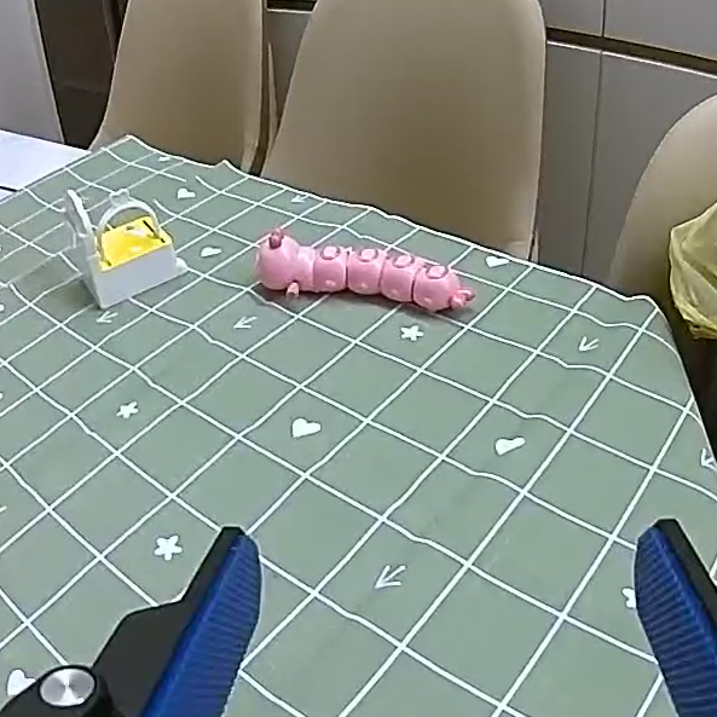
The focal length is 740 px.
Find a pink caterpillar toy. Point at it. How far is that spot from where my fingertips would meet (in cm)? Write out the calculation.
Where the fingertips would meet: at (442, 553), depth ~ 13.1 cm
Pink caterpillar toy: at (293, 267), depth ~ 47.0 cm
Forward = object depth - fingertip depth = 47.0 - 13.1 = 33.9 cm
Right of the fingertips ~ -9.7 cm
Down from the fingertips ~ -9.4 cm
Distance = sqrt(forward**2 + right**2 + down**2) = sqrt(33.9**2 + (-9.7)**2 + (-9.4)**2) = 36.5 cm
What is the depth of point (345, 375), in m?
0.423
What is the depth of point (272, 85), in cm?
128.4
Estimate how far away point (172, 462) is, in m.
0.367
